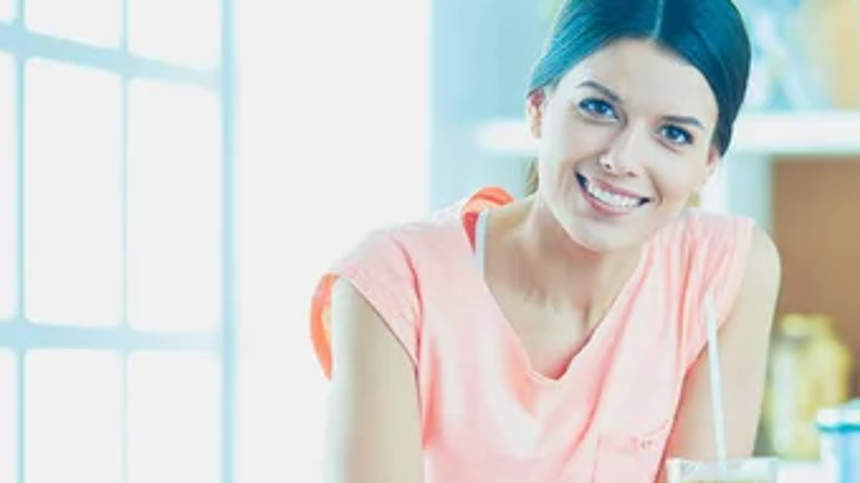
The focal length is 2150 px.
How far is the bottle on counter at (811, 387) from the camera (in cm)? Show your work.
Opposite edges: (816, 314), (800, 459)
Actual span ≈ 31.0 cm
Apparent span = √((816 − 800)² + (459 − 314)²) = 146 px
Depth = focal length × actual span / apparent span = 2150 × 31.0 / 146 = 456.5 cm
